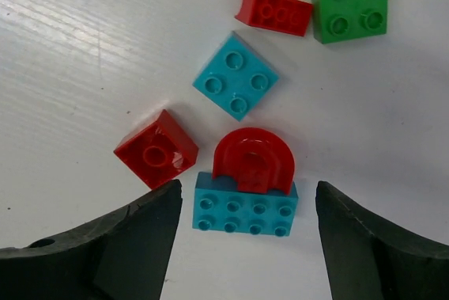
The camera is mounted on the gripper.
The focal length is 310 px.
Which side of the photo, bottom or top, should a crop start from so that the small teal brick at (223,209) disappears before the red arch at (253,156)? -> bottom
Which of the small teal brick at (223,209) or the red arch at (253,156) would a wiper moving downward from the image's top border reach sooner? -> the red arch
